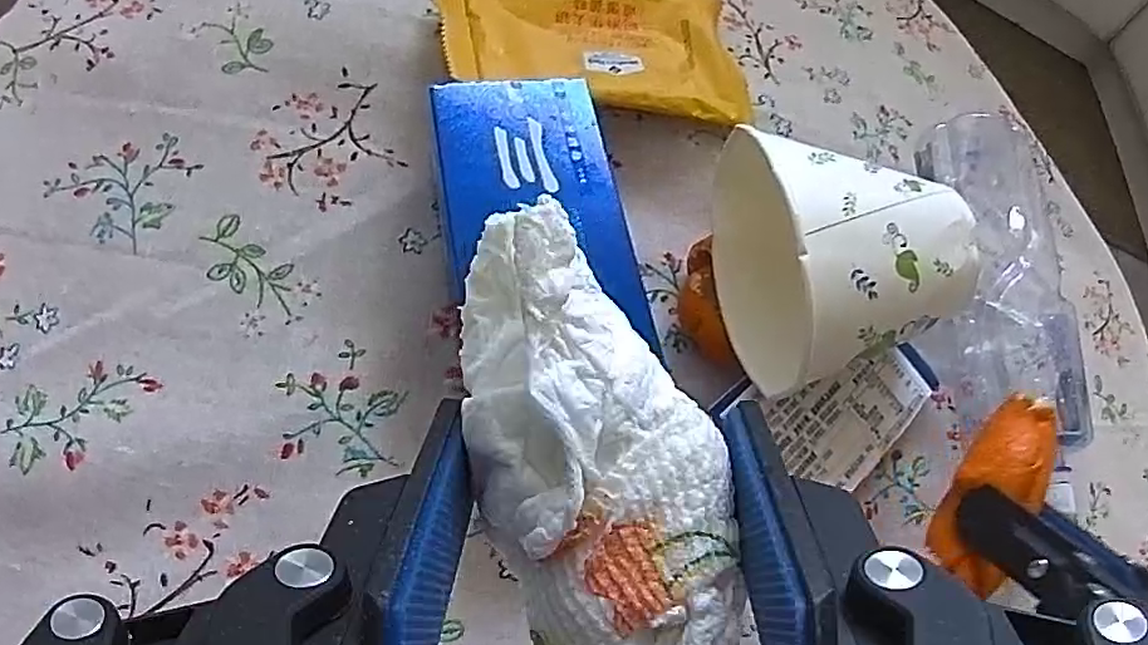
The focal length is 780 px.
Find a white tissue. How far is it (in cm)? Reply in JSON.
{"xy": [573, 409], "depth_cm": 10.4}
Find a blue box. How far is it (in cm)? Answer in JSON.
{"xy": [524, 137], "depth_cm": 24.0}
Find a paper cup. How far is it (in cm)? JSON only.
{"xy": [838, 256], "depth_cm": 22.1}
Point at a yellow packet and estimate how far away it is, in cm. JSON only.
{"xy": [642, 40], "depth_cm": 31.0}
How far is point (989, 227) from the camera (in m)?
0.295
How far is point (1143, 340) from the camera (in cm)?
37.4
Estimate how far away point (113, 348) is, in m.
0.200
